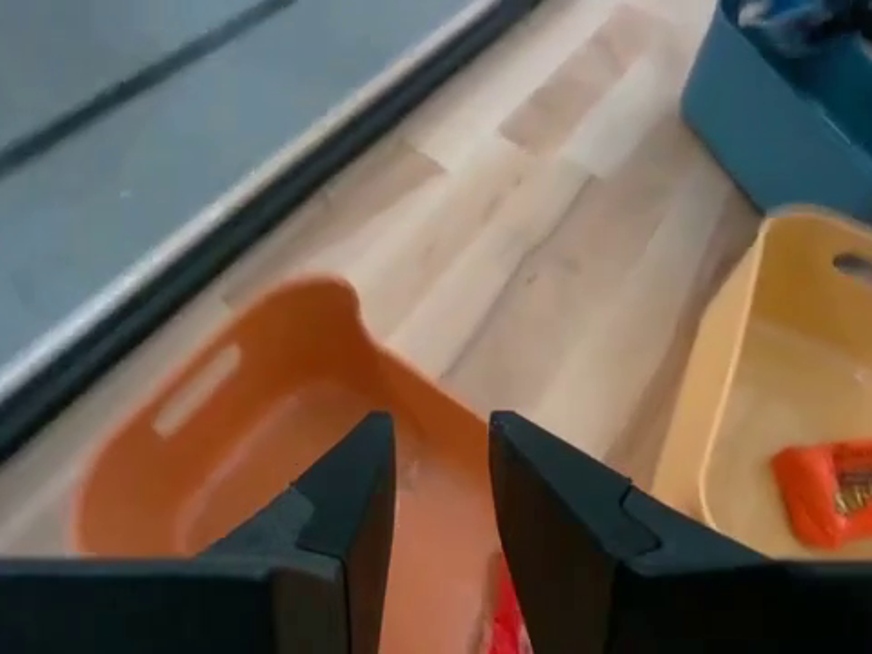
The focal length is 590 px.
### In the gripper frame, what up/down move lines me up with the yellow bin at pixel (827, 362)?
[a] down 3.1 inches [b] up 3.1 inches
[a] down 3.1 inches

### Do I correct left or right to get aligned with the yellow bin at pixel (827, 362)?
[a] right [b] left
[a] right

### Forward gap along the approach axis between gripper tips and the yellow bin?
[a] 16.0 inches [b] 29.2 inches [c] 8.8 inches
[c] 8.8 inches

